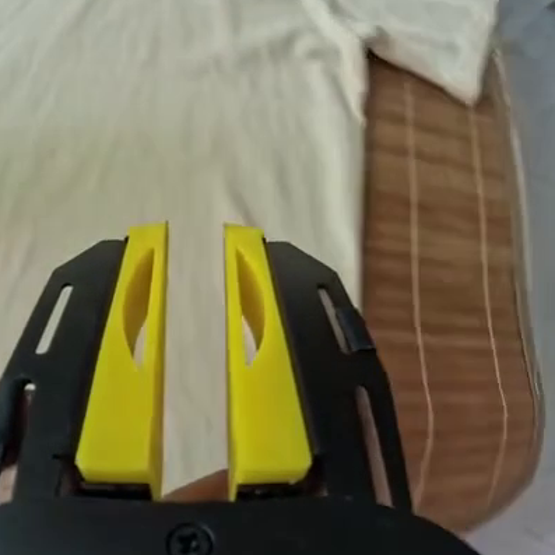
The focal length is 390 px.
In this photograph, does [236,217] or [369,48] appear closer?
[236,217]

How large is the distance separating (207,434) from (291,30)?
31.8 centimetres

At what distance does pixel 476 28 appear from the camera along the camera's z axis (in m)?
0.350

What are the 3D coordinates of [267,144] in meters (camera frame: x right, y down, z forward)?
(-0.005, -0.096, 0.273)

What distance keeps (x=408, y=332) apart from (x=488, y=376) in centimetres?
7.9

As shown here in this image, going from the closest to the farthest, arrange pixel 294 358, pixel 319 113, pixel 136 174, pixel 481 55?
pixel 294 358
pixel 136 174
pixel 319 113
pixel 481 55

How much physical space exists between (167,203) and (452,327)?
0.226 meters

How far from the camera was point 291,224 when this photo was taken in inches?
10.51

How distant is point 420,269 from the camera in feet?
0.951

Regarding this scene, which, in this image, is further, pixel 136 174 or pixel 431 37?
pixel 431 37

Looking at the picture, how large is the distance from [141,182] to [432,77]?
27.7cm

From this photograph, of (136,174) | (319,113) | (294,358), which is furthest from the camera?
(319,113)

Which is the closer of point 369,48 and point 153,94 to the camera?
point 153,94

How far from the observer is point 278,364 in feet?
0.261

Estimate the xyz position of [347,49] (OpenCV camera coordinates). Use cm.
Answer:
(6.6, -18.9, 29.5)

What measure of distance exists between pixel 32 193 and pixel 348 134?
23.7 centimetres

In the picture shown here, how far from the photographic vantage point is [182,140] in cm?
25.8

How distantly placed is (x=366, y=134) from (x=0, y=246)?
287 mm

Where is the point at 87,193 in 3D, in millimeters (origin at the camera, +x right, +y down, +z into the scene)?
(-127, -56, 235)

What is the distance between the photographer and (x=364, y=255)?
28.1 centimetres

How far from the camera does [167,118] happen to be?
0.257 m

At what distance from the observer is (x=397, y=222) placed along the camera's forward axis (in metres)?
0.293

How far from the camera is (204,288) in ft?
0.798
